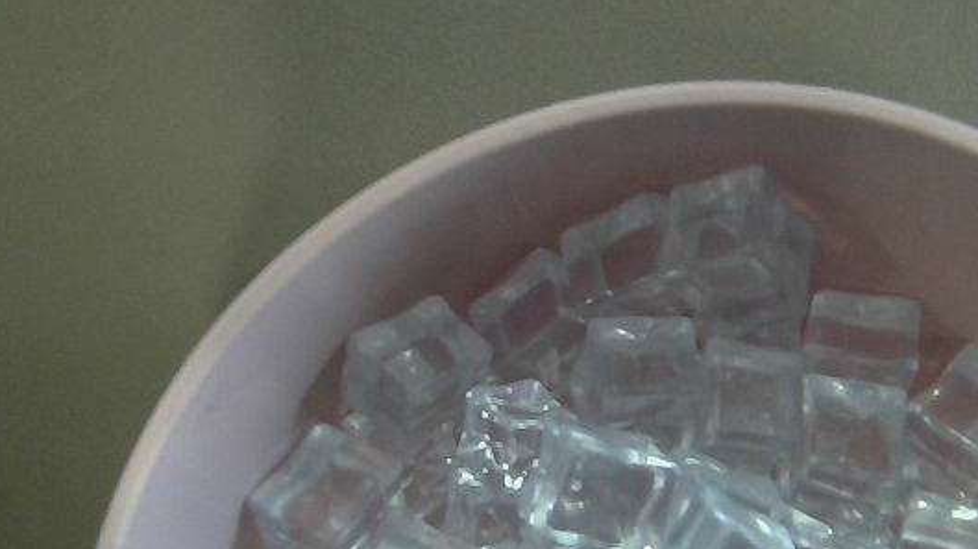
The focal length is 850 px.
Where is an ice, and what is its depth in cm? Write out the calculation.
Location: (862, 335)
Edge pixels: (807, 328), (918, 345)
Apparent size = √((918 - 807)² + (345 - 328)²) = 112 px
Real size ≈ 2.3 cm
Distance = focal length · real size / apparent size = 850 · 2.3 / 112 = 17.5 cm
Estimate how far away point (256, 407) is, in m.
0.154
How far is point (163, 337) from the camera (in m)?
0.225
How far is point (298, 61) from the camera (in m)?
0.221
